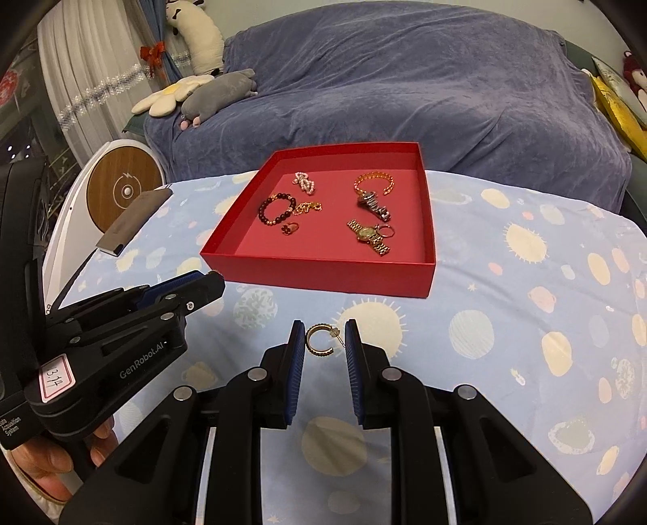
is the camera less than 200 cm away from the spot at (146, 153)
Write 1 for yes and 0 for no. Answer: 1
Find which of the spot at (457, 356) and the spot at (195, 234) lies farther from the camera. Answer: the spot at (195, 234)
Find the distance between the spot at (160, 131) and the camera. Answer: 93.7 cm
